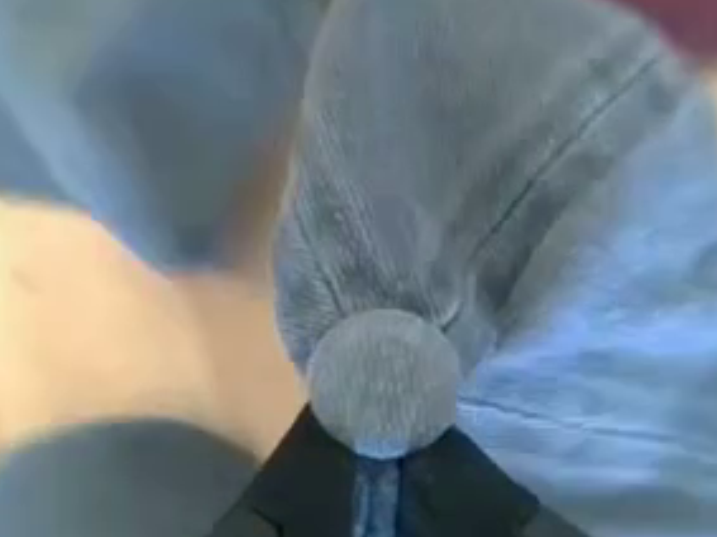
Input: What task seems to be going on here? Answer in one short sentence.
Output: The gripper seems to be grasping or handling a piece of fabric.
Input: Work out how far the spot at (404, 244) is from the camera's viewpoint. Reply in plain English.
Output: Its depth is about 126 millimeters.
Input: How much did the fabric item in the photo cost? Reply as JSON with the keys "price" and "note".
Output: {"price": null, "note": "The price can't be told from the photo."}
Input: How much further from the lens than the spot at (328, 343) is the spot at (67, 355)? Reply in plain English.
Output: 221 millimeters more distance.
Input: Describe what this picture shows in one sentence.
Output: A close-up of grey and bluish fabric with a round, cloth-textured disc at the tips of a dark gripper, with blurry blue-grey shapes and a pale tan surface around it.
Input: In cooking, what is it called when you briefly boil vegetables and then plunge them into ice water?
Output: Blanching
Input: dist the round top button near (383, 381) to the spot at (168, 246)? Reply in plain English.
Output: 223 millimeters or so.
